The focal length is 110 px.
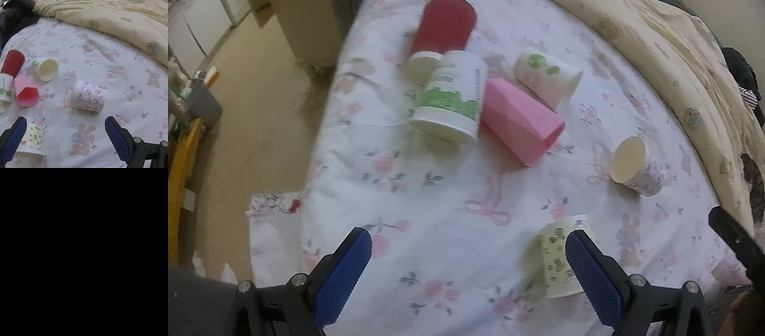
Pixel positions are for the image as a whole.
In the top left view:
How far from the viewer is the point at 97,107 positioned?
0.230 meters

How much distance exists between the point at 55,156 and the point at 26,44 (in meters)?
0.535

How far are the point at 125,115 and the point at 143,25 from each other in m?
0.363

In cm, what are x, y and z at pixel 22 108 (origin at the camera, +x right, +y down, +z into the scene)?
(-17.9, 7.3, 28.1)

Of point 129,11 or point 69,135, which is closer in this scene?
point 69,135

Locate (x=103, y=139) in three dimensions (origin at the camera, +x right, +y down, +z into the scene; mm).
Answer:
(46, 120, 215)

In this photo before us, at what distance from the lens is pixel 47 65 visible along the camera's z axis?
0.309 m

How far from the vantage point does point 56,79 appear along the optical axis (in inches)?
13.32

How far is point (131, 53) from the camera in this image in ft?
1.154

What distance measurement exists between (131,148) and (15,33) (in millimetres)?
857

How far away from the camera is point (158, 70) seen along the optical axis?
0.294m

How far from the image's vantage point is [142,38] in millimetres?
319

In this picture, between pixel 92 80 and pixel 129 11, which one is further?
pixel 129 11

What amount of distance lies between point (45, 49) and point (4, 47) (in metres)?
0.313

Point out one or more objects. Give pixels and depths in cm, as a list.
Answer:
- floral bedsheet [132, 80]: 29.5 cm
- red ribbed cup [13, 64]: 34.9 cm
- Hello Kitty cup [88, 97]: 22.8 cm
- pink faceted cup [25, 92]: 25.5 cm
- green-print paper cup [3, 88]: 25.8 cm

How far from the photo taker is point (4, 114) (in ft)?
0.881

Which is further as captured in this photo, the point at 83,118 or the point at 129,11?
the point at 129,11

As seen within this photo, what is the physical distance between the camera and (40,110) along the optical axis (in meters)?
0.277
